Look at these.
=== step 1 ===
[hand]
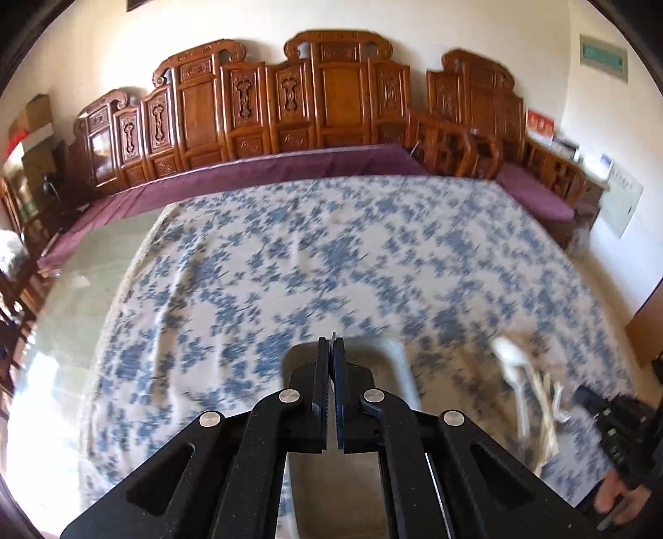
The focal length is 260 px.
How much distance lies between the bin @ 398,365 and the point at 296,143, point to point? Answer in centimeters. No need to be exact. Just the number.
115

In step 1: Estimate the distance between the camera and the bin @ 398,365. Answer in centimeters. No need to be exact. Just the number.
26

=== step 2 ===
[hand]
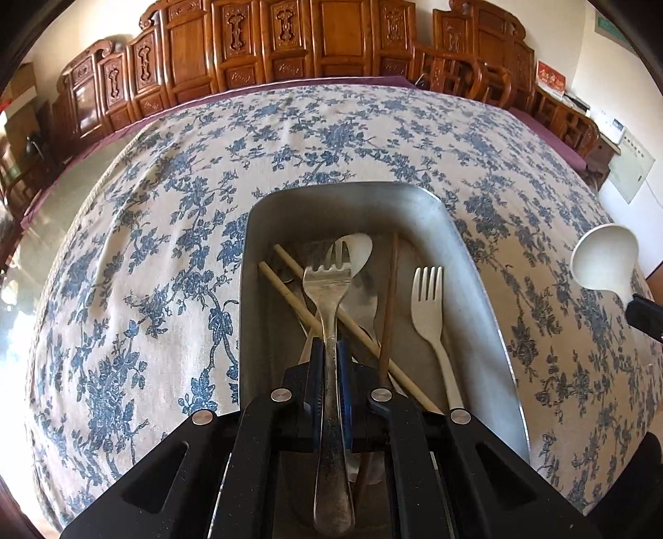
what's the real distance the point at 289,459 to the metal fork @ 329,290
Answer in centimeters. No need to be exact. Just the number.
10

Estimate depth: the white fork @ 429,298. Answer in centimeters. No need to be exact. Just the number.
16

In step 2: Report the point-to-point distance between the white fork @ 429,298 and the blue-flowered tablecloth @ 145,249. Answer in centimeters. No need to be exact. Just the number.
25

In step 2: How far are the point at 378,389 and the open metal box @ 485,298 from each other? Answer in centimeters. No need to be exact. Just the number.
8

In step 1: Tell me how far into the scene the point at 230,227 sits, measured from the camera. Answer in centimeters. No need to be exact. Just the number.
49

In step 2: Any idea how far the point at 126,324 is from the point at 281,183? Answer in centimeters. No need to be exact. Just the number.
20

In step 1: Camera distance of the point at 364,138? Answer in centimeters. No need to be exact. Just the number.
110

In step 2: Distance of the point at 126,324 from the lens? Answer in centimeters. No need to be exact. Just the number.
16

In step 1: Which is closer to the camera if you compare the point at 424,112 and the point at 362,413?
point at 362,413

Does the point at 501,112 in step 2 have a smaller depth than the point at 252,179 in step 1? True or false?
True

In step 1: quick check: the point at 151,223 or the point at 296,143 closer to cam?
point at 151,223

